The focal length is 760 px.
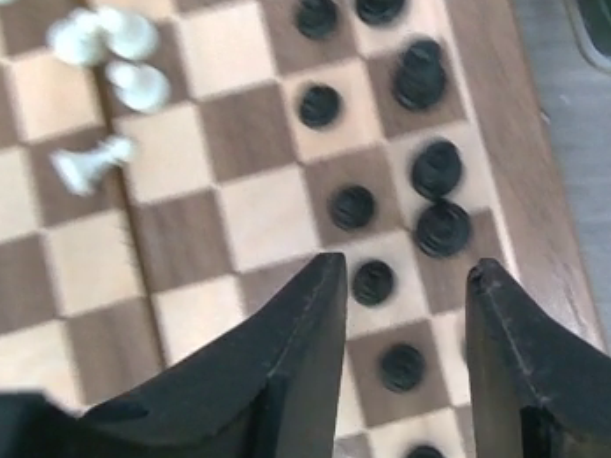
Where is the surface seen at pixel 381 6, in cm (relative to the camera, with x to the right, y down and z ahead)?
(2.6, -7.5, 25.1)

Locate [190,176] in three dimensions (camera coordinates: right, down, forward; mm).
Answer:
(-38, -18, 267)

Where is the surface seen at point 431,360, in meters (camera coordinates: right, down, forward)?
(0.042, 0.044, 0.252)

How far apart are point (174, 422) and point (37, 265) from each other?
0.216 meters

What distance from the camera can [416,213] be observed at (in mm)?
255

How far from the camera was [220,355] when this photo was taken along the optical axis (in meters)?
0.096

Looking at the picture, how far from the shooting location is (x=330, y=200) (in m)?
0.259

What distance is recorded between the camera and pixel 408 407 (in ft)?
0.830

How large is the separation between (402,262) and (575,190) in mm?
74

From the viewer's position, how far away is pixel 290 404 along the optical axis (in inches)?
3.31

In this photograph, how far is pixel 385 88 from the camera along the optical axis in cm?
26.0

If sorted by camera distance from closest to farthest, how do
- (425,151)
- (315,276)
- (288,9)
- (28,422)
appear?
(28,422), (315,276), (425,151), (288,9)

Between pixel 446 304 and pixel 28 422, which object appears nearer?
pixel 28 422

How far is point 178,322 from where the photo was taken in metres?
0.265

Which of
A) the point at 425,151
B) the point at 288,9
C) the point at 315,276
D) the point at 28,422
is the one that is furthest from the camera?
the point at 288,9

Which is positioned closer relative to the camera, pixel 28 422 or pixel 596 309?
pixel 28 422

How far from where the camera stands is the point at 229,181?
265 mm

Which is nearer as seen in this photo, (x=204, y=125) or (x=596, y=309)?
(x=596, y=309)

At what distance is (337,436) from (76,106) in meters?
0.144

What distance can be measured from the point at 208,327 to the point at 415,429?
7.7 centimetres

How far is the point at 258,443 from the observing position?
2.85 inches

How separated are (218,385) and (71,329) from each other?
7.79 inches
